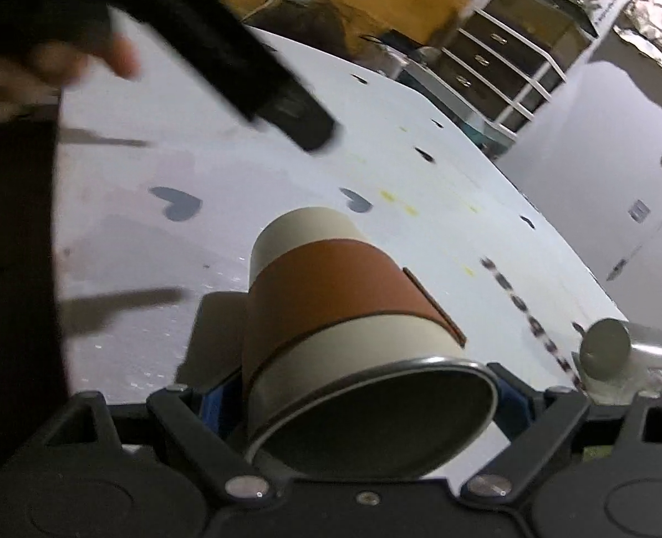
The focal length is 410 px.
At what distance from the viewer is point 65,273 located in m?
0.14

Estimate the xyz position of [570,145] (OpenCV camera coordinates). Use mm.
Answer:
(714, -377, 1055)

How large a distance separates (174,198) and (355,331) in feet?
0.51

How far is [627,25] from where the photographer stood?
821 mm

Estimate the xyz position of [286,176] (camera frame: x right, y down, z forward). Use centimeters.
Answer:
(-3.1, -6.4, 28.2)

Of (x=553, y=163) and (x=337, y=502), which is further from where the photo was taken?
(x=553, y=163)

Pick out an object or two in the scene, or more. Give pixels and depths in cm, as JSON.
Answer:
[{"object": "cup", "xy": [346, 320], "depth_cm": 9.4}]

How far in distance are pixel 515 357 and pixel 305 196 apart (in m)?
0.19

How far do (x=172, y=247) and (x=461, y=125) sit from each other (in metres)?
1.02

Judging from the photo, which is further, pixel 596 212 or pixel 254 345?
pixel 596 212

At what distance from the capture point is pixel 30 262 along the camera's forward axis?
135 millimetres

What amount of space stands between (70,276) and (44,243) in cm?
2.2

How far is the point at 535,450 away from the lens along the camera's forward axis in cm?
6.2

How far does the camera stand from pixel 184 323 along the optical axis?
0.525ft

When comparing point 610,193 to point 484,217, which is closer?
point 484,217

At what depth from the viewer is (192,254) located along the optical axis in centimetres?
18.7

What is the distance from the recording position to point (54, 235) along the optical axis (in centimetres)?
15.0

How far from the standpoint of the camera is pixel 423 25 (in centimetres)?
128.0
